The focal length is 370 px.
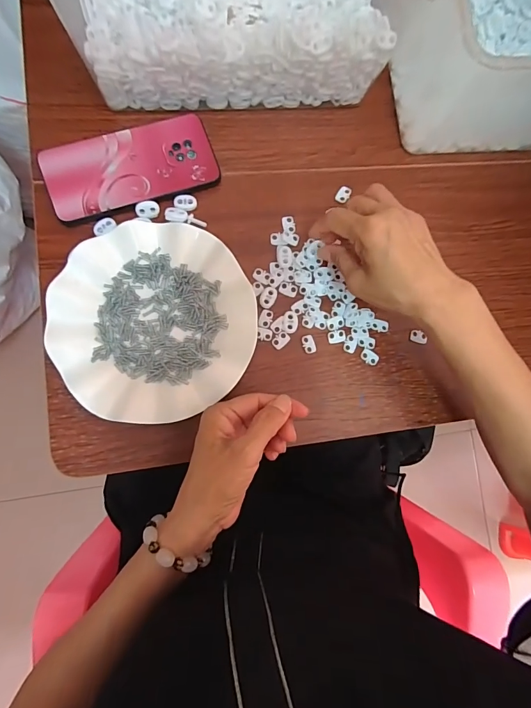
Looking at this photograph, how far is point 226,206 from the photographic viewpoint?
0.386m

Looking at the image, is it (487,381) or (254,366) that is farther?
(254,366)

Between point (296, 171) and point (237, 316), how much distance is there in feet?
0.580

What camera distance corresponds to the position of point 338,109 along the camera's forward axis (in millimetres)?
415

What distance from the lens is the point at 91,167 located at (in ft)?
1.178

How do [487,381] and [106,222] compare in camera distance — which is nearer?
[487,381]

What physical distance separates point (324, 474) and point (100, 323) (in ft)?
0.934

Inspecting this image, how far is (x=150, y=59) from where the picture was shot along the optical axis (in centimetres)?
32.5

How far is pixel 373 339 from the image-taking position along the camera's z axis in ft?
1.264

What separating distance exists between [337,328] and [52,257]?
29.1 centimetres

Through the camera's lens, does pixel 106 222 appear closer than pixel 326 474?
Yes

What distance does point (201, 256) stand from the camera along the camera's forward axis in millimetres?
359

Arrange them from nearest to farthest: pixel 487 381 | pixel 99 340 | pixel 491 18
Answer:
pixel 487 381 → pixel 99 340 → pixel 491 18

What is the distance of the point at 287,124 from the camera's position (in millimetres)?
406

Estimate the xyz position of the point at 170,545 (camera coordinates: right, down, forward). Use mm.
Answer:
(-69, 140, 269)

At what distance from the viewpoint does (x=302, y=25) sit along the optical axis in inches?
12.62

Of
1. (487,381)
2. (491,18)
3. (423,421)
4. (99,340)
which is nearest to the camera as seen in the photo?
(487,381)

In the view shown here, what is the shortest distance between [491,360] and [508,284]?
0.177 metres

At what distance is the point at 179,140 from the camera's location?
1.225 ft

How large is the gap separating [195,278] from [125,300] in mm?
70

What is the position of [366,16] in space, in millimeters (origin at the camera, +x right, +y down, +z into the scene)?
(97, -322, 352)

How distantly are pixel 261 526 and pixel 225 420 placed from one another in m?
0.165

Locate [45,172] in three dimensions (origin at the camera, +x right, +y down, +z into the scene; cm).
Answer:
(-21.1, -17.4, 35.2)
